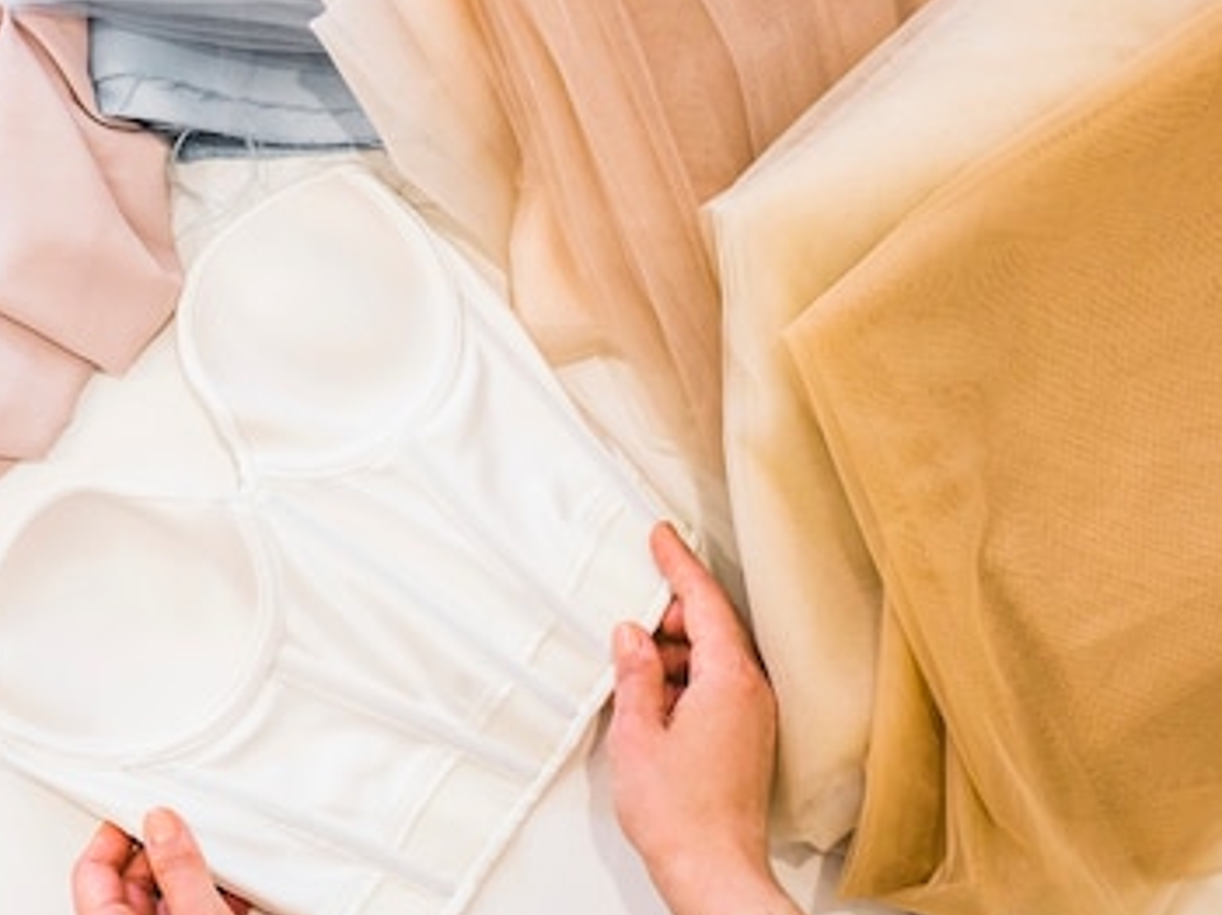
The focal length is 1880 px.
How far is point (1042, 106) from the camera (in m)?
0.754
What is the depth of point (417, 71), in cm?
81.7
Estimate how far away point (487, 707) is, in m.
0.856
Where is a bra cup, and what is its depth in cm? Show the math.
Position in the image: (319, 326)
Edge pixels: (253, 466), (378, 200)
Apparent size = √((378 - 253)² + (466 - 200)²) = 294 px
Actual size ≈ 13.7 cm
Distance = focal length × actual size / apparent size = 1880 × 13.7 / 294 = 87.6 cm
